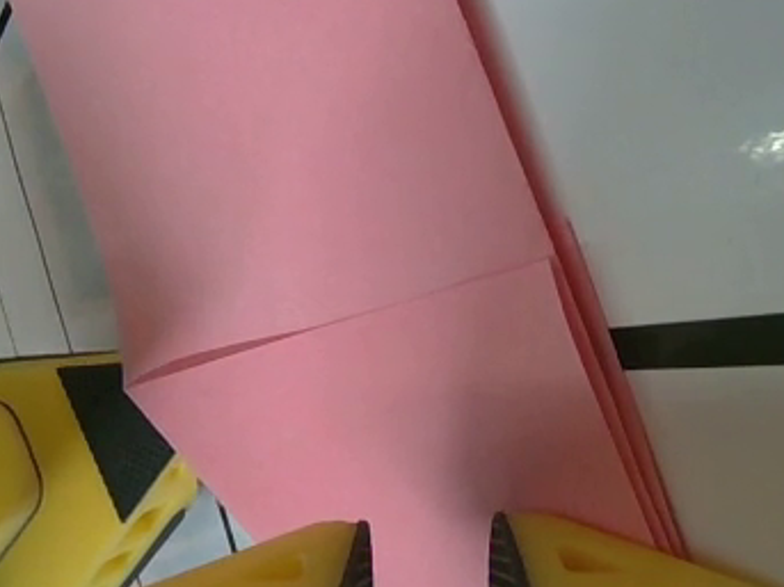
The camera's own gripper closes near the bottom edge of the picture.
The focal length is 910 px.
fingertip advance needed to reach the pink paper at <433, 414> (cm): 1.4
gripper-frame up/down to the pink paper at <433, 414> (cm; use signs: + is up): 0.9
